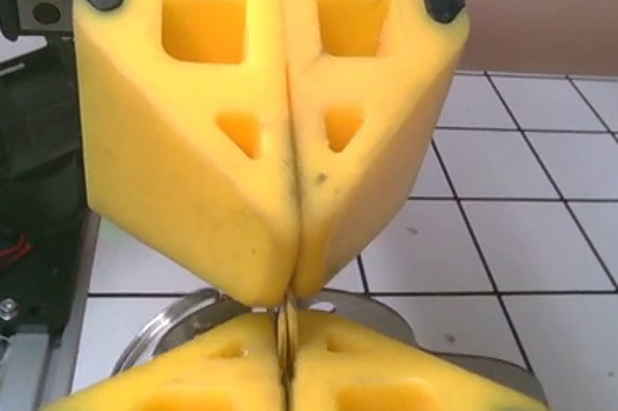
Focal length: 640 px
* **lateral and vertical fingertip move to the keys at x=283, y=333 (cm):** 0 to the left, 1 up
